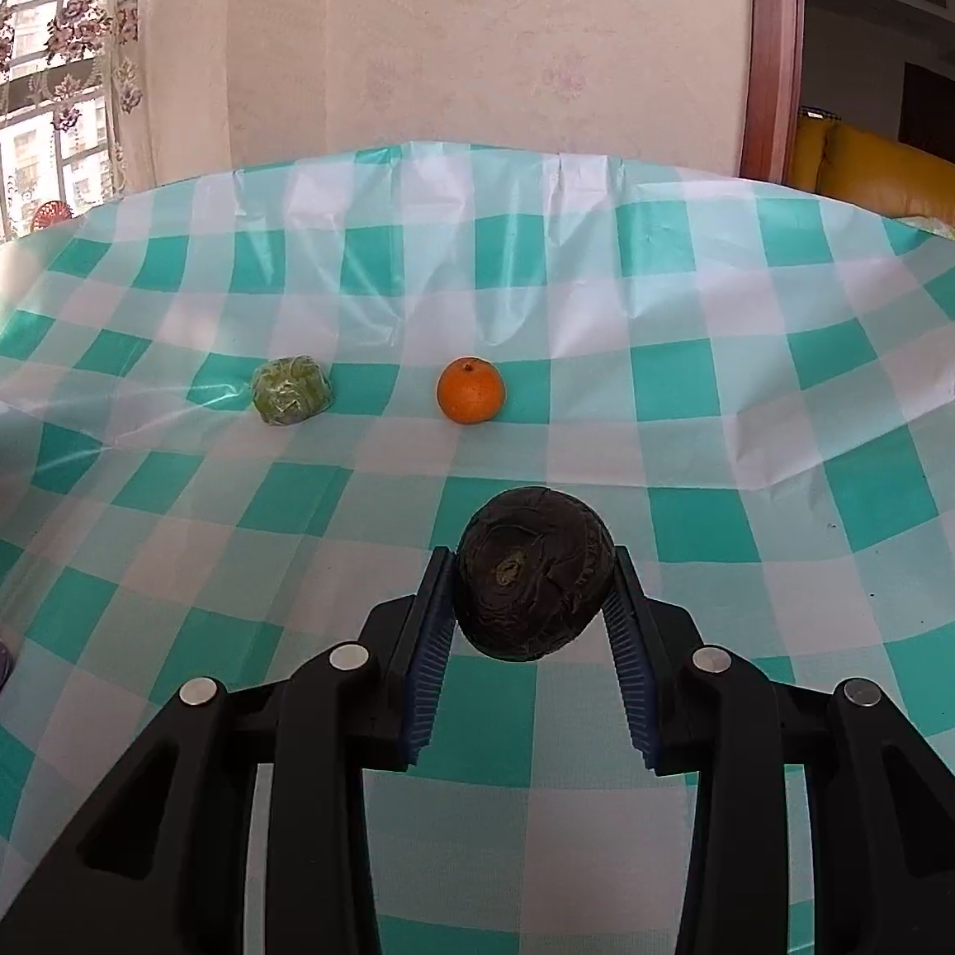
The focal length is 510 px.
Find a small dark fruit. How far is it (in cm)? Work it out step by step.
Position in the image: (536, 555)
Endpoints: (532, 660), (538, 487)
Span in pixels = sqrt((538 - 532)^2 + (660 - 487)^2) = 173 px
Physical span: about 4.0 cm
Depth = focal length * physical span / span in pixels = 510 * 4.0 / 173 = 11.8 cm
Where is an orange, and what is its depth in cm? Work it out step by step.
Position in the image: (472, 391)
Endpoints: (437, 391), (504, 391)
Span in pixels = 504 - 437 = 67 px
Physical span: about 4.3 cm
Depth = focal length * physical span / span in pixels = 510 * 4.3 / 67 = 32.7 cm
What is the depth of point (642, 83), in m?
0.580
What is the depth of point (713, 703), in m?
0.069
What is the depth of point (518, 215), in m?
0.360
